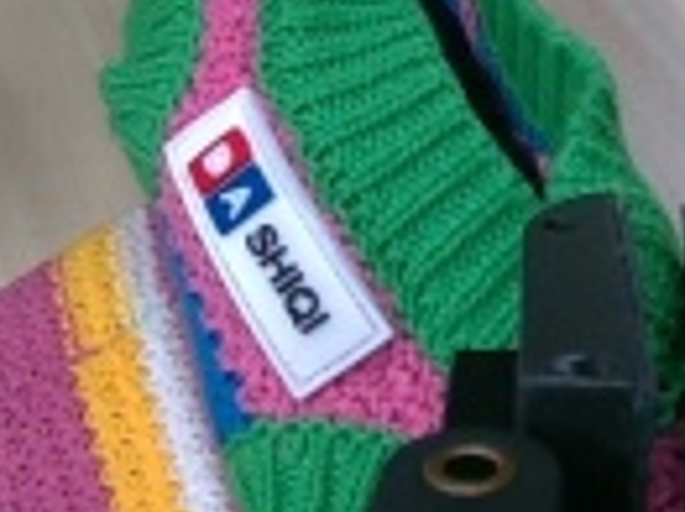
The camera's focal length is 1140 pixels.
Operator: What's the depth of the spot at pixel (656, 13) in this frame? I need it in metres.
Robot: 0.233 m
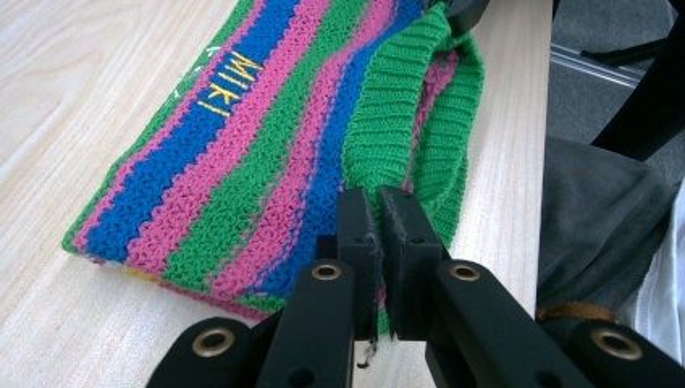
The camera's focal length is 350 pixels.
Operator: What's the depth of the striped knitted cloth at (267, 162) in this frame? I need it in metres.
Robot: 0.122 m
